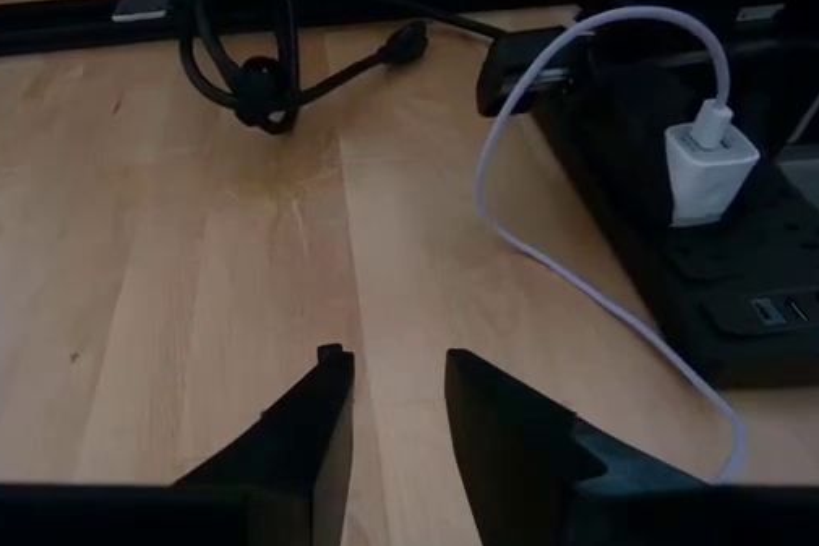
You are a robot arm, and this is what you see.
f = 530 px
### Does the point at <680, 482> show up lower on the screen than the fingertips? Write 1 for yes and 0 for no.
1

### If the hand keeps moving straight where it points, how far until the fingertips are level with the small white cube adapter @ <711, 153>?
approximately 14.5 cm

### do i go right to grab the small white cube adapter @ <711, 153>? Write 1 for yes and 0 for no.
1

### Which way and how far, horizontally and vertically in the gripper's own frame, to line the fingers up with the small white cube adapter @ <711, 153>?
right 15.5 cm, then up 2.9 cm

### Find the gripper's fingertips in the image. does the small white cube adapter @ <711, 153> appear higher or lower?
higher

